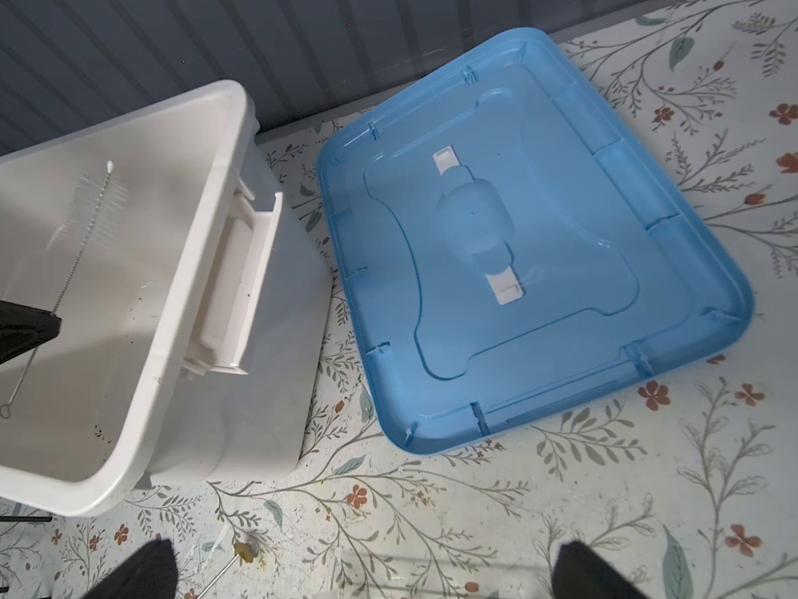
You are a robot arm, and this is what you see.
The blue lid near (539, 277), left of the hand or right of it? Right.
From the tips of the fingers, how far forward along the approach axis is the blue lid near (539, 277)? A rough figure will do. 218 mm.
